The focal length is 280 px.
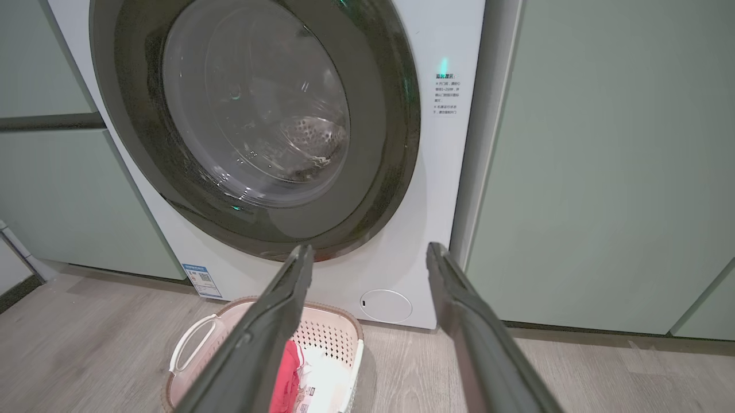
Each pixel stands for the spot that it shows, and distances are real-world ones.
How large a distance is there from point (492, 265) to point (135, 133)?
64.0 cm

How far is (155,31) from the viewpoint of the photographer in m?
0.368

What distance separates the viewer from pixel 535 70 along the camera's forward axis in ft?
1.065

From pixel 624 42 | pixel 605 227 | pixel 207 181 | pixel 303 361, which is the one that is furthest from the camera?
pixel 303 361

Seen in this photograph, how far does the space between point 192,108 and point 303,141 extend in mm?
193

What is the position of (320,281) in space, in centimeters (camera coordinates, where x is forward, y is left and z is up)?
(60.2, 9.6, -15.9)

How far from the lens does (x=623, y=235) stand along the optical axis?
1.388 ft

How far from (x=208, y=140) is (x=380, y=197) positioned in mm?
327

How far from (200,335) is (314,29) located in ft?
1.728

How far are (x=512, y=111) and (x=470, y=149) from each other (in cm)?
7.9

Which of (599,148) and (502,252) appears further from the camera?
(502,252)

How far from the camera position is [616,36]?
0.959ft

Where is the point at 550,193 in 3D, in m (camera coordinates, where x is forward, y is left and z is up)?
(0.406, -0.271, 0.021)

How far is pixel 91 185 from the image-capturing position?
574 mm

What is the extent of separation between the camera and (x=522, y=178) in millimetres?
400

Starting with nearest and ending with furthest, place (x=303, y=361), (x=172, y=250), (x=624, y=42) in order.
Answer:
1. (x=624, y=42)
2. (x=303, y=361)
3. (x=172, y=250)

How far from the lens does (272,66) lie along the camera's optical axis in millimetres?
393

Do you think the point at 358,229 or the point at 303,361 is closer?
the point at 358,229

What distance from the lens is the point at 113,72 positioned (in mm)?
389

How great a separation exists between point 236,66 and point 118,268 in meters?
0.696

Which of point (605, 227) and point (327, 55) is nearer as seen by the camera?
point (327, 55)

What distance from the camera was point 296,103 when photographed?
1.380 feet

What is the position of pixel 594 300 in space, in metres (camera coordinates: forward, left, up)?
(0.505, -0.421, -0.170)
